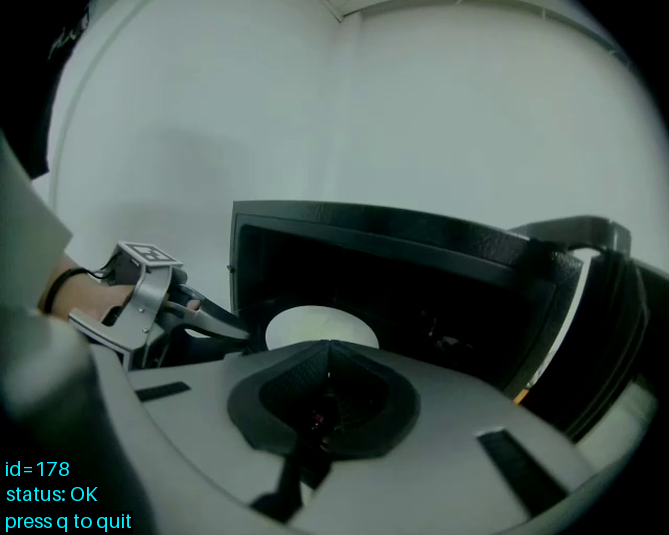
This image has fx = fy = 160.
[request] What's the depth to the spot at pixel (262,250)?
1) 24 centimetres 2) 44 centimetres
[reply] 1)
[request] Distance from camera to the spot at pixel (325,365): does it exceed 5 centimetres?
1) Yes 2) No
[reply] 1)
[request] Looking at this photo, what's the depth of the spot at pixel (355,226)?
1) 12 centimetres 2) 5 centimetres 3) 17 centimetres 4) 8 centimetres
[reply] 1)
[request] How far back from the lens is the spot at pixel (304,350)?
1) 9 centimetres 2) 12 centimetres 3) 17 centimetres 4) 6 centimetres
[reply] 1)
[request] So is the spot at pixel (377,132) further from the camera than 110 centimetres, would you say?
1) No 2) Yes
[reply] 1)
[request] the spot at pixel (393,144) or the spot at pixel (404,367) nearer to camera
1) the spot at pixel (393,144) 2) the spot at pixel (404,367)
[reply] 2)
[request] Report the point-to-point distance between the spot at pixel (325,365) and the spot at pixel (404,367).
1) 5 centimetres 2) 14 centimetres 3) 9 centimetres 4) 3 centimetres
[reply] 1)
